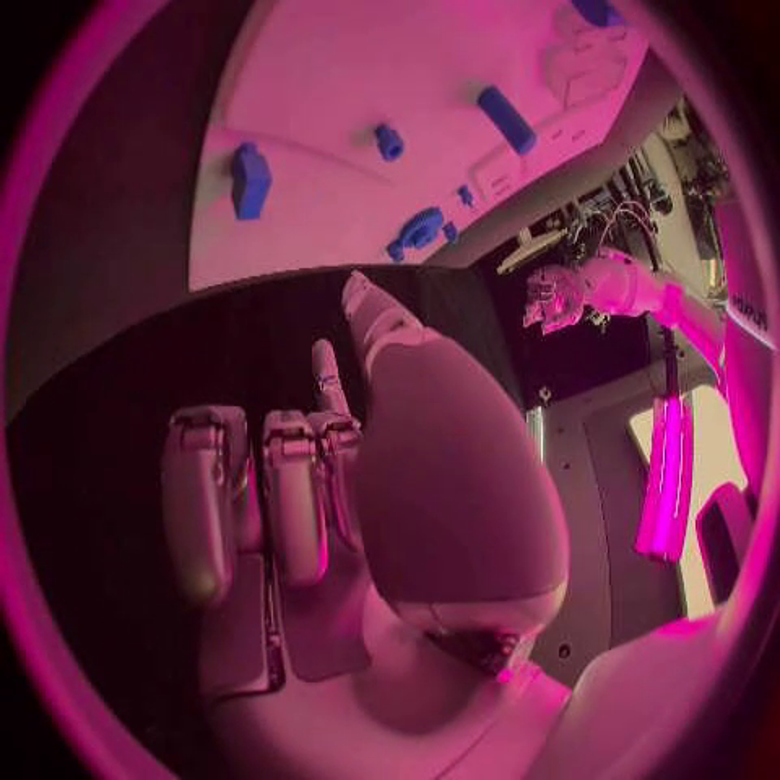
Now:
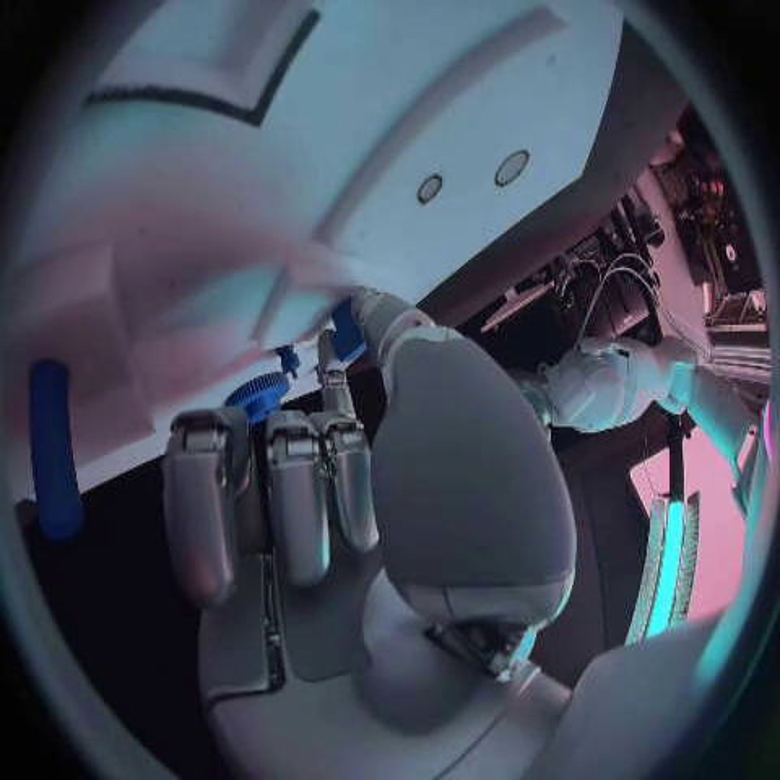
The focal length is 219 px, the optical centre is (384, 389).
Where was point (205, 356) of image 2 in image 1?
[457, 164]
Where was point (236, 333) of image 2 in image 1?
[472, 161]
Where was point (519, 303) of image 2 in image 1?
[533, 246]
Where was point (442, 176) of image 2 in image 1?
[560, 133]
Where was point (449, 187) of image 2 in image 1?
[559, 138]
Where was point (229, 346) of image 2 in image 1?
[463, 167]
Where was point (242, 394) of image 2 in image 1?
[428, 214]
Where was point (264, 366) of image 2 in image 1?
[446, 199]
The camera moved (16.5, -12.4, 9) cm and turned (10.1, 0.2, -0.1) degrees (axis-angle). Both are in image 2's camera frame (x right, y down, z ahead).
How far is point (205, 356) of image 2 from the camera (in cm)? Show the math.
Match in image 1: (457, 164)
Lens distortion: too large to triangulate
Depth by eye ≈ 9.5 cm
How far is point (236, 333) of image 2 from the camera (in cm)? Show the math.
Match in image 1: (472, 161)
Lens distortion: too large to triangulate
Depth by eye ≈ 9.9 cm
